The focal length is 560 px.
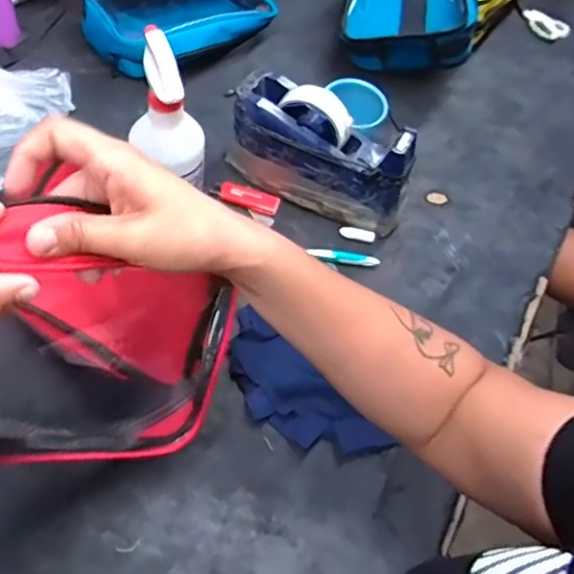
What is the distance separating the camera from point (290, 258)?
0.325 metres

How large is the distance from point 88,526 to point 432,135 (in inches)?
22.58

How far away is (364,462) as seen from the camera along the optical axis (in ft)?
1.689

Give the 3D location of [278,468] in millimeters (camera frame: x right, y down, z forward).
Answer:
(-11, 148, 502)

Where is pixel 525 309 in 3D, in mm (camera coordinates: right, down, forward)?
(242, 17, 618)

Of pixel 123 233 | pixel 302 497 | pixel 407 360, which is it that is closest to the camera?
pixel 123 233

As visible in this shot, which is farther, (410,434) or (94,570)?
(94,570)

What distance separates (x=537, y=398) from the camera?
34.8 cm

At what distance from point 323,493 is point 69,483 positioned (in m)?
0.205

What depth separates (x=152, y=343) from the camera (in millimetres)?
697

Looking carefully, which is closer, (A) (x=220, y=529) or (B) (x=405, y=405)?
(B) (x=405, y=405)

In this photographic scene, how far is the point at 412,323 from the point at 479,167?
42.2 cm

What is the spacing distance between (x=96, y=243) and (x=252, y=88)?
372mm

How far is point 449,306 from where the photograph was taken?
60.6 centimetres

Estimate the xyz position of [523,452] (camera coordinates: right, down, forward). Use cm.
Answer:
(12.1, 8.2, 32.5)

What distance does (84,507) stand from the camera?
457 millimetres

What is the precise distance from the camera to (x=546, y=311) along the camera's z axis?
1.536 meters

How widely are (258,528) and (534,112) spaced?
2.140 feet

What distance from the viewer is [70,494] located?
1.498 feet

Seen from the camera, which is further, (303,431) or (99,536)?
(303,431)

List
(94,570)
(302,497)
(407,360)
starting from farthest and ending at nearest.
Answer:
(302,497) → (94,570) → (407,360)

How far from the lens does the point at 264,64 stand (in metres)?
0.757

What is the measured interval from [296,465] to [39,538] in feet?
0.683
